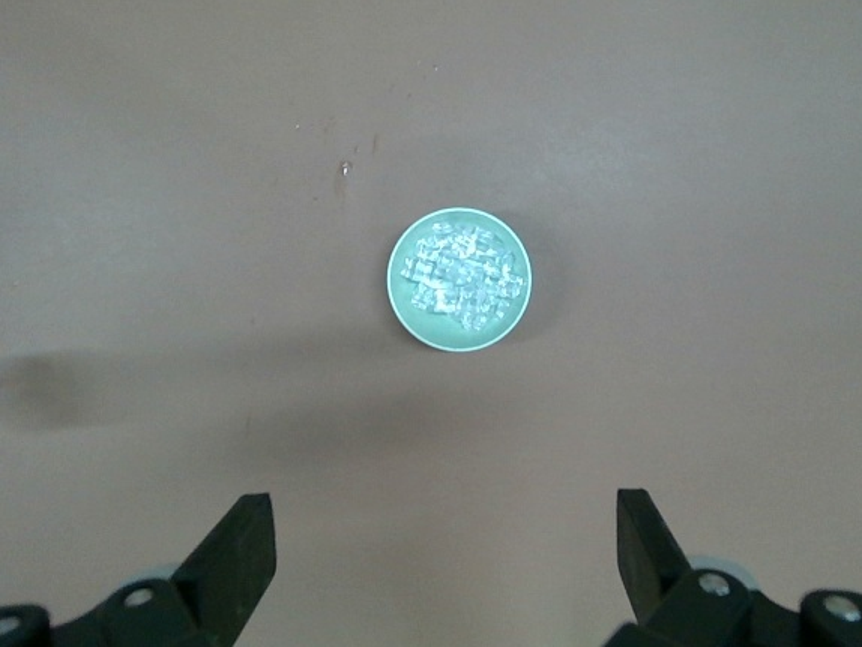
Lateral shift needed to align the end effector with the bowl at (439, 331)? Answer in cm. -> left by 2.9
How far in front of the end effector tip, along its axis, is the bowl? Answer in cm. -> 41.1
